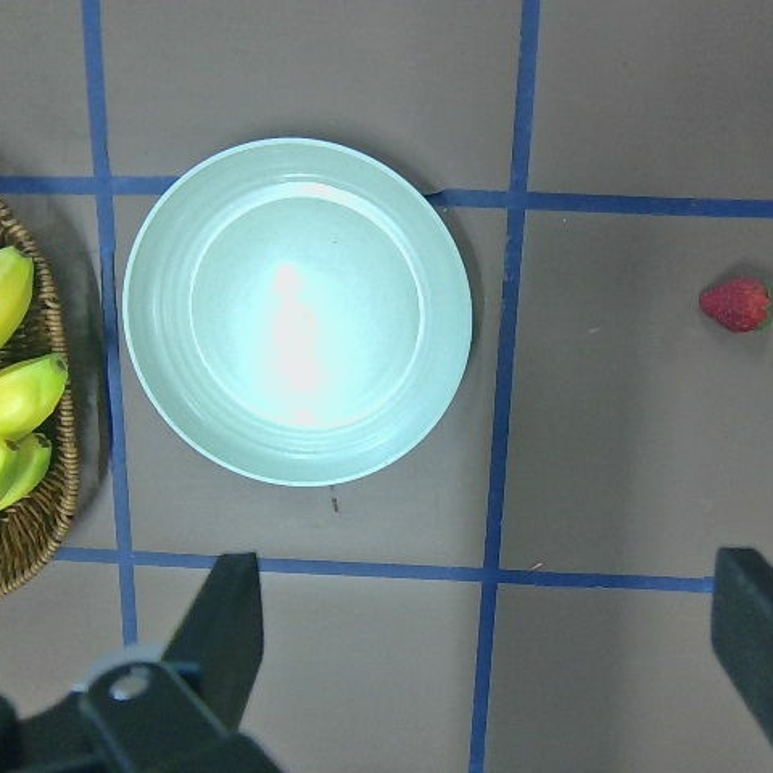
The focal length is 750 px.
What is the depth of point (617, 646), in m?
0.499
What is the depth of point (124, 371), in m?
0.460
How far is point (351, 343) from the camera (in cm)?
44.5
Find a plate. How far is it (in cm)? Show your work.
Position in the image: (298, 301)
Opposite edges: (123, 312), (471, 312)
Size in the image = 471 - 123 = 348 px
Actual size: about 19.6 cm
Depth = focal length * actual size / size in the image = 750 * 19.6 / 348 = 42.2 cm
